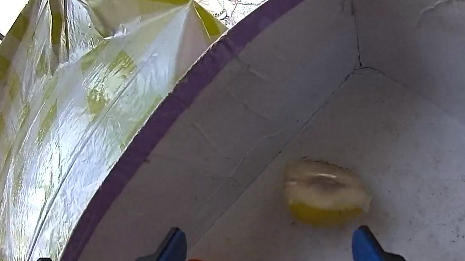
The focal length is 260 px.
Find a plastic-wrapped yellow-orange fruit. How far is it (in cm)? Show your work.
Pixel: (323, 193)
Edges: (285, 187), (370, 201)
Size in pixels = sqrt((370 - 285)**2 + (201 - 187)**2) = 86 px
True size ~ 5.9 cm
Distance = focal length * true size / size in pixels = 260 * 5.9 / 86 = 17.8 cm
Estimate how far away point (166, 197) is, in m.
0.159
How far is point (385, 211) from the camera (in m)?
0.172
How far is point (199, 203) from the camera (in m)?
0.188
